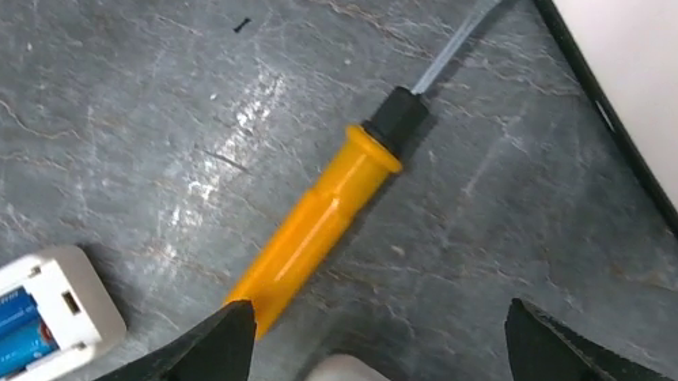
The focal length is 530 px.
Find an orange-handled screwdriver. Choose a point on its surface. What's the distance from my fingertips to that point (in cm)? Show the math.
Where the fingertips would meet: at (378, 313), depth ~ 14.9 cm
Orange-handled screwdriver: at (366, 159), depth ~ 14.8 cm
Ahead = object depth - fingertip depth = 14.8 - 14.9 = -0.1 cm
Right of the fingertips ~ -0.3 cm
Down from the fingertips ~ -4.3 cm
Distance = sqrt(ahead**2 + right**2 + down**2) = sqrt((-0.1)**2 + (-0.3)**2 + (-4.3)**2) = 4.3 cm
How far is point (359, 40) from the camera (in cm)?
15.7
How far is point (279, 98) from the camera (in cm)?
16.0
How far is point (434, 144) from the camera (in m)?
0.161
